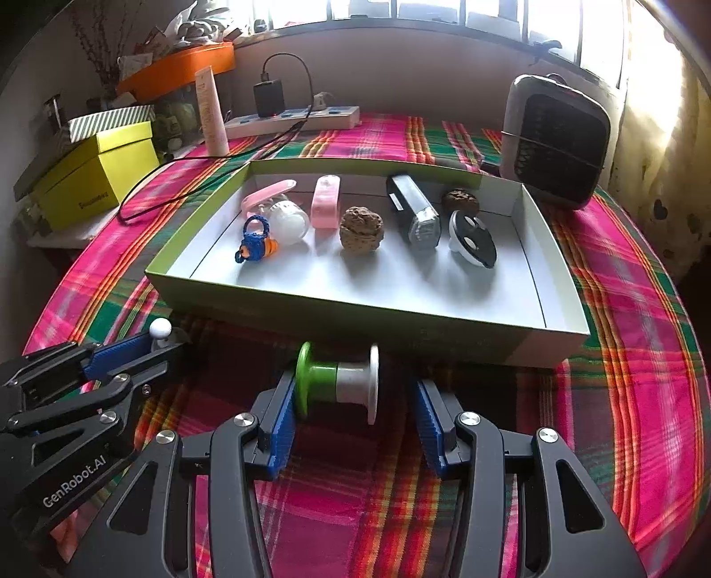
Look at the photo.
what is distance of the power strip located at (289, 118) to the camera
0.363 metres.
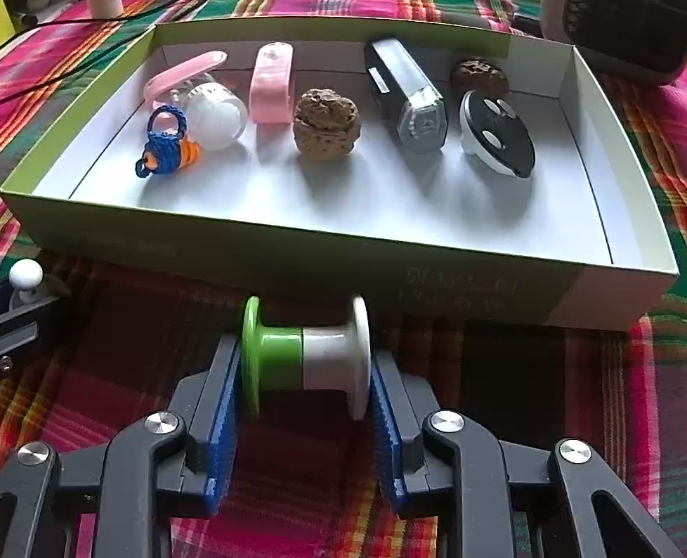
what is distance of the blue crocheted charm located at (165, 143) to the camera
0.162 metres.
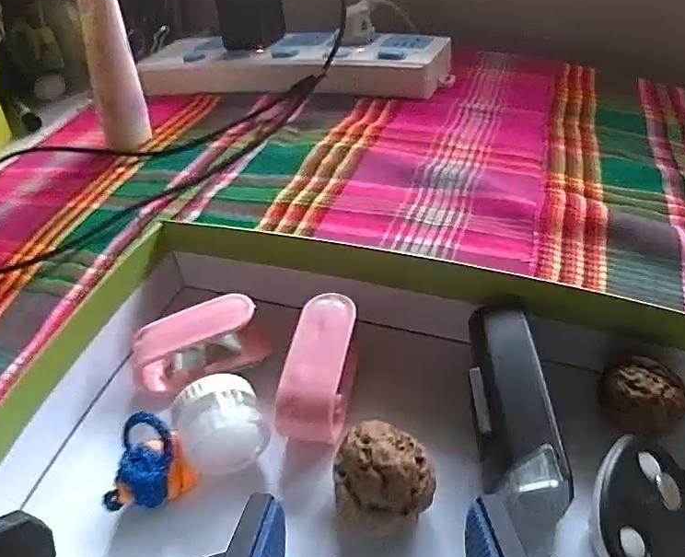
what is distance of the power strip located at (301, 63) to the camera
0.389 metres.
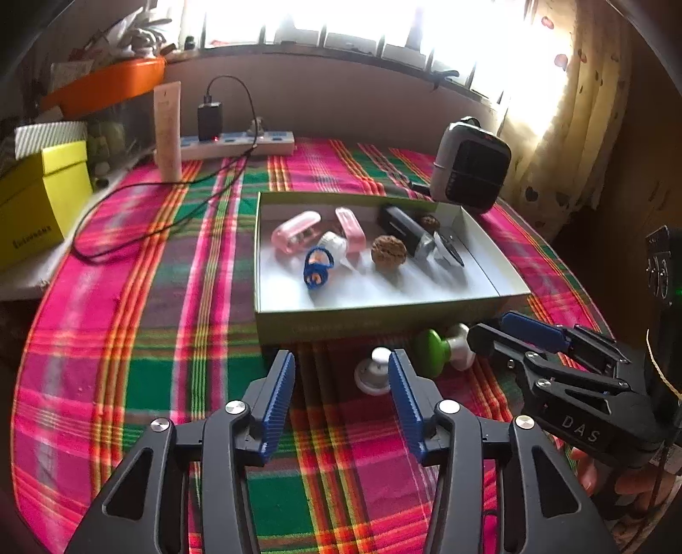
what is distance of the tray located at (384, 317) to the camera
0.167 metres.
